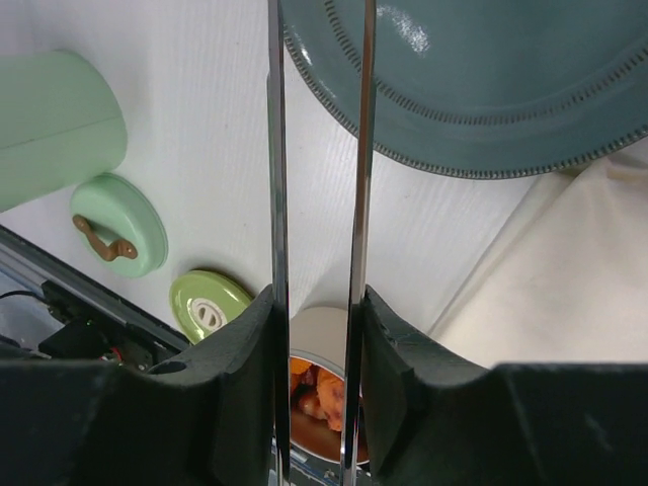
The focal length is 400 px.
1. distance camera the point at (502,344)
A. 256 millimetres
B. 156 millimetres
A. 256 millimetres
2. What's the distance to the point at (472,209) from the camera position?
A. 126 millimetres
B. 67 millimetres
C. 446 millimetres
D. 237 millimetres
D. 237 millimetres
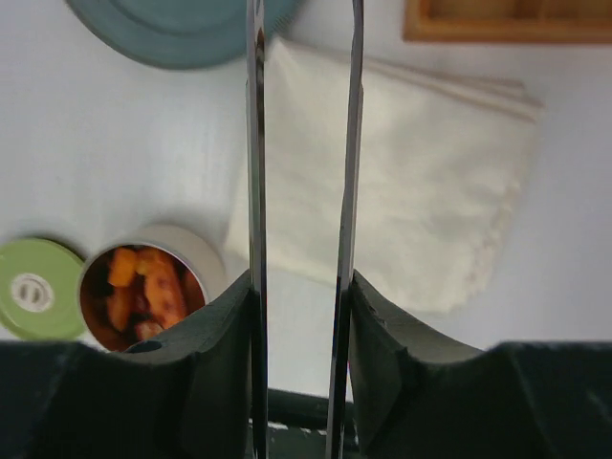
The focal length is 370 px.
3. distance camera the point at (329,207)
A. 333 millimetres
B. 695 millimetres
A. 333 millimetres
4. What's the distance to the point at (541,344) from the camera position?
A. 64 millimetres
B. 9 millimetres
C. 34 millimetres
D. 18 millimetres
C. 34 millimetres
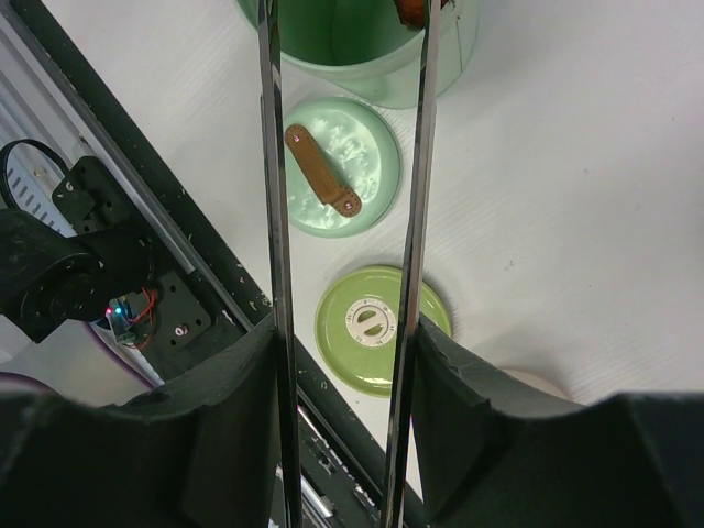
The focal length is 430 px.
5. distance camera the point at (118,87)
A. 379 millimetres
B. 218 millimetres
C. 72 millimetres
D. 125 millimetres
A. 379 millimetres
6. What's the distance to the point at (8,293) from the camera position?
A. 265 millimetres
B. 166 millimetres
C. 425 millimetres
A. 265 millimetres
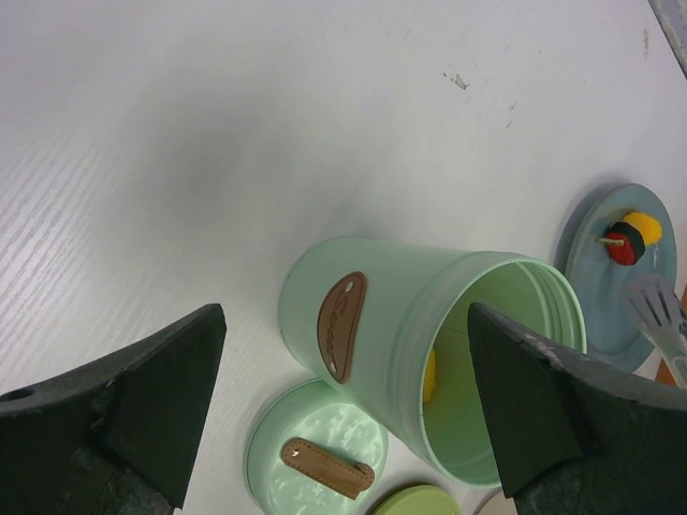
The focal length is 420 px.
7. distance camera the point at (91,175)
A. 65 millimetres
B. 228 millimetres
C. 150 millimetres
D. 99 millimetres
B. 228 millimetres
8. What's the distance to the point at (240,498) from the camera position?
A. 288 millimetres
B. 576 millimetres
A. 288 millimetres
